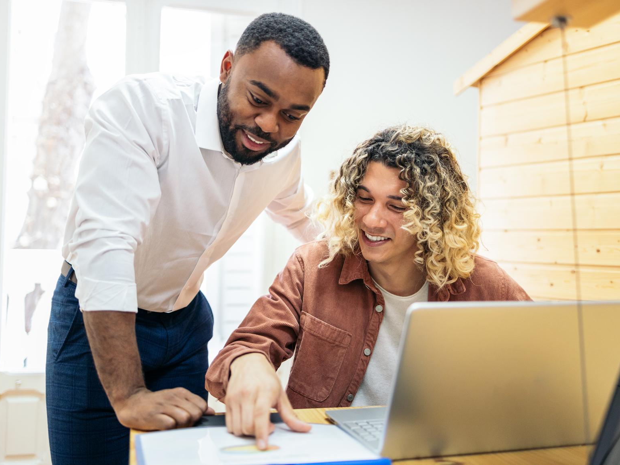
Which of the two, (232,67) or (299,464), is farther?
(232,67)

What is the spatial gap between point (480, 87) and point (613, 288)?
3.54 feet

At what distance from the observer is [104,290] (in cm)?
97

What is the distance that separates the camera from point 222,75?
1.30 meters

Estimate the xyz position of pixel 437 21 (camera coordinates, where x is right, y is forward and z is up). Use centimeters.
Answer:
(69, 294, 114)

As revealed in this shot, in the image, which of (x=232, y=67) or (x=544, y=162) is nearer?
(x=232, y=67)

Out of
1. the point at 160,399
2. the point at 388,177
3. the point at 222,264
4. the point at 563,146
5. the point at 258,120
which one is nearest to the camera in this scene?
the point at 160,399

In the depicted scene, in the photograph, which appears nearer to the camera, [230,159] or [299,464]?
[299,464]

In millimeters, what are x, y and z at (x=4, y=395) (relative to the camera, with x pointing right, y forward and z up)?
(-1371, 2445, -731)

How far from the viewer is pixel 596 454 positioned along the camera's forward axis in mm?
674

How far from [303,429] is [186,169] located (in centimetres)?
70

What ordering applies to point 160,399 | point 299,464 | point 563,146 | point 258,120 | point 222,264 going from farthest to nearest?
point 222,264 → point 563,146 → point 258,120 → point 160,399 → point 299,464

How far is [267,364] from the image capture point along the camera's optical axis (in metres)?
1.02

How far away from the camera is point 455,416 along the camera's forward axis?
2.49 ft

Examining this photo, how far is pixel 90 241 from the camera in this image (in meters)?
0.99

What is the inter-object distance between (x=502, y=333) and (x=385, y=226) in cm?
65

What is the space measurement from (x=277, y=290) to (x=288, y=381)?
0.23 metres

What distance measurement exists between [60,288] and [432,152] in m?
1.01

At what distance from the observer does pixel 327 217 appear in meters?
1.52

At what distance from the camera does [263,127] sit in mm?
1183

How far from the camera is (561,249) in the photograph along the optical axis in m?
2.14

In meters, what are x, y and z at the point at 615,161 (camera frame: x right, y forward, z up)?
(1.07, 1.90, 0.25)

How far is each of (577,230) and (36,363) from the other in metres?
2.36
